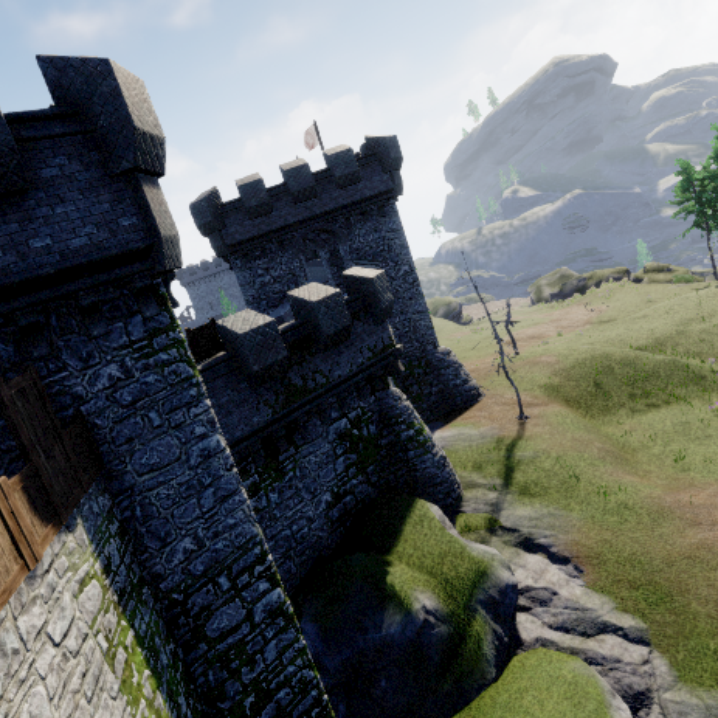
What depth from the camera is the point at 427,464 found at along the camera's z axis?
20244 mm

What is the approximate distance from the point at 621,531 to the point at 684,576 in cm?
217

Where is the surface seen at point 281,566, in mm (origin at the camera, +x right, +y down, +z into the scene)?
(-2707, 6997, 16982)

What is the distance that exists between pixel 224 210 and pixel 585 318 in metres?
38.6

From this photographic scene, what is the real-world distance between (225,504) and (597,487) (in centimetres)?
1421

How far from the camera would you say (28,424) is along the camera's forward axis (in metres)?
6.62

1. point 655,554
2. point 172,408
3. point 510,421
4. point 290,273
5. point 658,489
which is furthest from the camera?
point 290,273

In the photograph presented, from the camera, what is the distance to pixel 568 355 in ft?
103

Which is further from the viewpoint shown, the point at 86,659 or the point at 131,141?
the point at 131,141

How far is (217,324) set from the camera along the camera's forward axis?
51.1 ft

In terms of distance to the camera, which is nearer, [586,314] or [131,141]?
[131,141]

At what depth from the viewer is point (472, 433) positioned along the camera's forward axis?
2521 cm

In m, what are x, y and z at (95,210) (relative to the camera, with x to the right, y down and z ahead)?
(-4.59, -2.59, 8.07)

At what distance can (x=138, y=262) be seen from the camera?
868 cm

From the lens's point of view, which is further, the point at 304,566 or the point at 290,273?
the point at 290,273

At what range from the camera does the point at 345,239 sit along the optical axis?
1086 inches

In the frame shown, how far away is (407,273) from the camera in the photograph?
94.6ft

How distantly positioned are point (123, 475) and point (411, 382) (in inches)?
859

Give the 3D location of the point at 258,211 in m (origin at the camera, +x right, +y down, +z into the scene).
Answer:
(-5.41, -7.83, 25.49)

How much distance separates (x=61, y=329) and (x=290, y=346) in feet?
30.0

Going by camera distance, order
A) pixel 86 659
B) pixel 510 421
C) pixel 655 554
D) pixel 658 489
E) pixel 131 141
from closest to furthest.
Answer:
pixel 86 659
pixel 131 141
pixel 655 554
pixel 658 489
pixel 510 421

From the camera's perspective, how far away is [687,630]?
14119 mm

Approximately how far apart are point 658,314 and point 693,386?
15267 mm
